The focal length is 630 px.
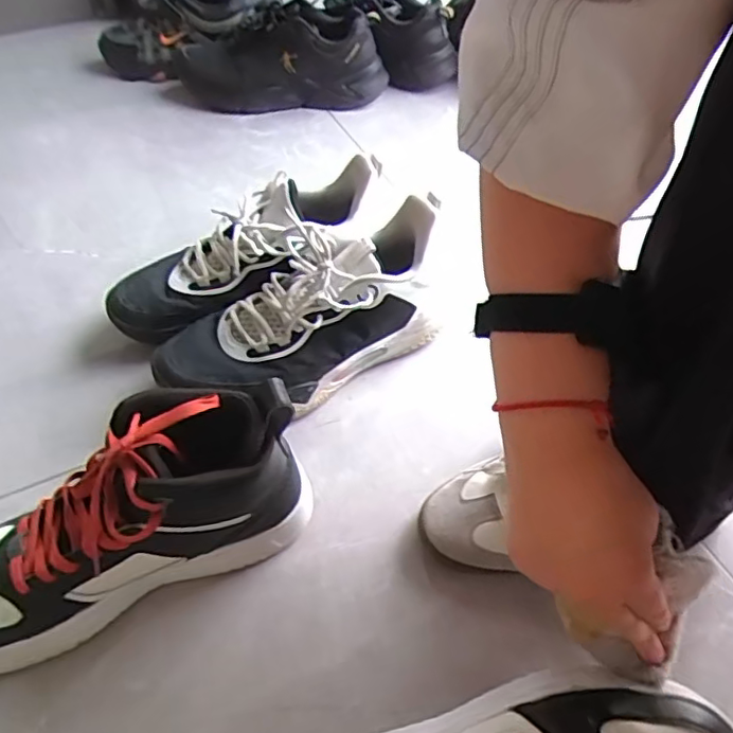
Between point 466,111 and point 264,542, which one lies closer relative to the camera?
point 466,111

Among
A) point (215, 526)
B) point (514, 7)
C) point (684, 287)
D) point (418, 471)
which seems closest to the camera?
point (514, 7)

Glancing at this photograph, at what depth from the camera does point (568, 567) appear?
1.140 feet

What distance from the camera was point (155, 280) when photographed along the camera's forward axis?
63.4 centimetres

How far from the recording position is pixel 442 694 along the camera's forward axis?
444 mm

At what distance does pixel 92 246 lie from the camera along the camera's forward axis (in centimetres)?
76.6

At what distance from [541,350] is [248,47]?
81.4 centimetres

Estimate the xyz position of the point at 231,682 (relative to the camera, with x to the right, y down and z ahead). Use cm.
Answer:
(-9.8, 22.9, 45.8)

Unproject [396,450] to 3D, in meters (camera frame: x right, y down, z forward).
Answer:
(0.028, 0.078, 0.588)

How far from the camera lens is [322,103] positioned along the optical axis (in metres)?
0.974

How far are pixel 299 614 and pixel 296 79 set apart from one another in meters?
0.767

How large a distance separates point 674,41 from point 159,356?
0.467 metres

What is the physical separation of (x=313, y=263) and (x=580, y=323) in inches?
12.07

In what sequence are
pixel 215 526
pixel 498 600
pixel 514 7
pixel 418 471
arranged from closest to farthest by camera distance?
pixel 514 7 → pixel 215 526 → pixel 498 600 → pixel 418 471

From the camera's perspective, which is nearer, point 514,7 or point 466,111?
point 514,7

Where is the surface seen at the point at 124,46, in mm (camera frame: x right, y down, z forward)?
(-390, -516, 1016)

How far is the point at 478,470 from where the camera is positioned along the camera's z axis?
51.2cm

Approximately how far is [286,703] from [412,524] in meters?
0.164

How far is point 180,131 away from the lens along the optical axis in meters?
0.941

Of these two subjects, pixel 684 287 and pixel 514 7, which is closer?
pixel 514 7

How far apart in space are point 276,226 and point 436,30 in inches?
21.40

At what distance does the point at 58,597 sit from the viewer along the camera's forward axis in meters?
0.433

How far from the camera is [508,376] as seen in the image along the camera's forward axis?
364 mm
